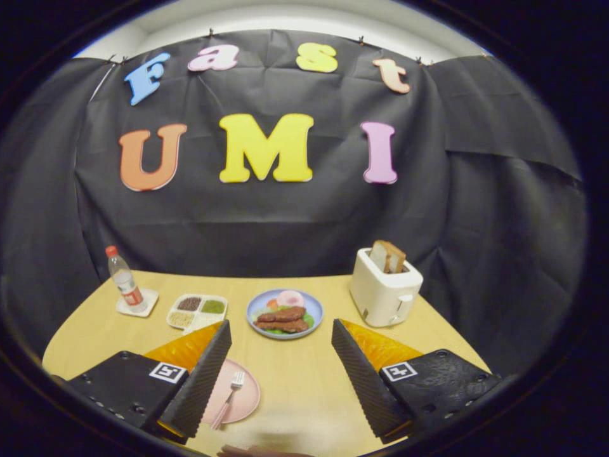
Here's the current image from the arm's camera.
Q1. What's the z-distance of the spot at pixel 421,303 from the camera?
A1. That's 55.1 cm.

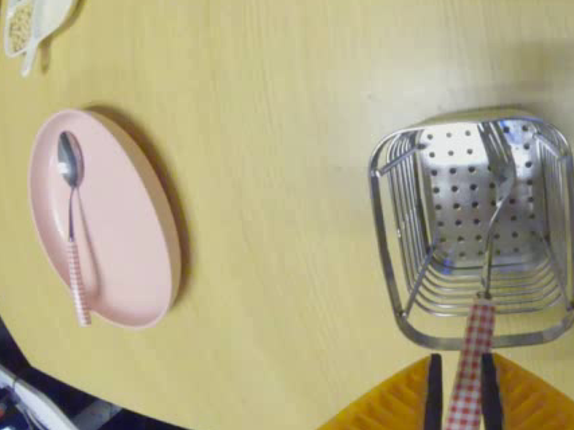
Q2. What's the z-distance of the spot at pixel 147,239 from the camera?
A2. That's 36.8 cm.

